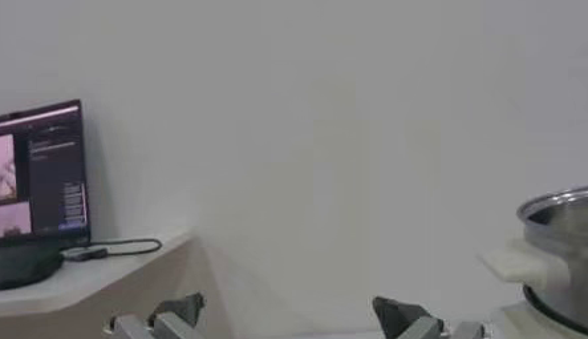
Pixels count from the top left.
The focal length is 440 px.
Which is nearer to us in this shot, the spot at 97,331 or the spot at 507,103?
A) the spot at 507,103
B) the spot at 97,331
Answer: A) the spot at 507,103
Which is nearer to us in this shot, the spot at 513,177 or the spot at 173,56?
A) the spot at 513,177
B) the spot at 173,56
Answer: A) the spot at 513,177
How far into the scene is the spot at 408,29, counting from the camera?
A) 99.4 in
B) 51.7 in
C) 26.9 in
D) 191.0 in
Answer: C) 26.9 in
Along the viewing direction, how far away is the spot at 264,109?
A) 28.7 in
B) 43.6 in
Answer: A) 28.7 in
